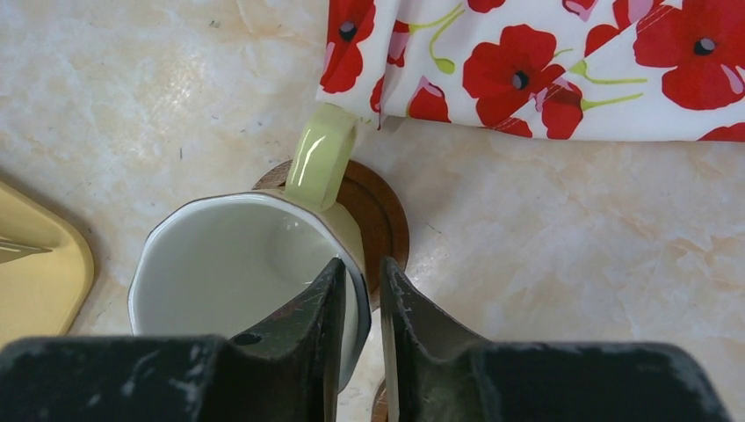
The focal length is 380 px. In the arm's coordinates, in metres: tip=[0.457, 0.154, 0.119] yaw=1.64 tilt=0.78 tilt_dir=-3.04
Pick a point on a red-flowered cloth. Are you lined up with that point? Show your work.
Red-flowered cloth: at (554, 69)
Going straight down, the gripper lands at: (362, 266)
Gap right in the picture ≈ 0.105 m
Gap up in the picture ≈ 0.098 m
Picture right, in the arm's axes = (cos(yaw), sin(yaw)) = (cos(1.64), sin(1.64)) = (-0.069, 0.998)
Picture up, in the arm's axes = (-sin(yaw), cos(yaw)) = (-0.998, -0.069)
Move = gap right · picture right + gap up · picture up = 0.105 · (-0.069, 0.998) + 0.098 · (-0.998, -0.069) = (-0.105, 0.098) m
Target = tip + move = (0.457, 0.154) + (-0.105, 0.098) = (0.352, 0.252) m
Distance to move = √((-0.105)² + 0.098²) = 0.144 m
Lined up (within 0.02 m)? 0.144 ≥ 0.02, so no
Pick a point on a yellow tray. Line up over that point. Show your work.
Yellow tray: at (45, 279)
Going straight down, the gripper lands at: (362, 266)
Gap right in the picture ≈ -0.223 m
Gap up in the picture ≈ -0.036 m
Picture right, in the arm's axes = (cos(yaw), sin(yaw)) = (cos(1.64), sin(1.64)) = (-0.069, 0.998)
Picture up, in the arm's axes = (-sin(yaw), cos(yaw)) = (-0.998, -0.069)
Move = gap right · picture right + gap up · picture up = -0.223 · (-0.069, 0.998) + (-0.036) · (-0.998, -0.069) = (0.051, -0.220) m
Target = tip + move = (0.457, 0.154) + (0.051, -0.220) = (0.508, -0.066) m
Distance to move = √(0.051² + (-0.220)²) = 0.226 m
Lined up before the move (within 0.02 m)? 0.226 ≥ 0.02, so no
